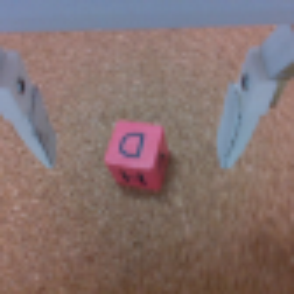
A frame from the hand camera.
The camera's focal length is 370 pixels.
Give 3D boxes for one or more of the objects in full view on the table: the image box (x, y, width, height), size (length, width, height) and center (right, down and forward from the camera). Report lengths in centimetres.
pink letter cube: [105, 119, 63, 73]; [3.8, 3.6, 3.6]; [-0.6, 0.7, 26.5] cm

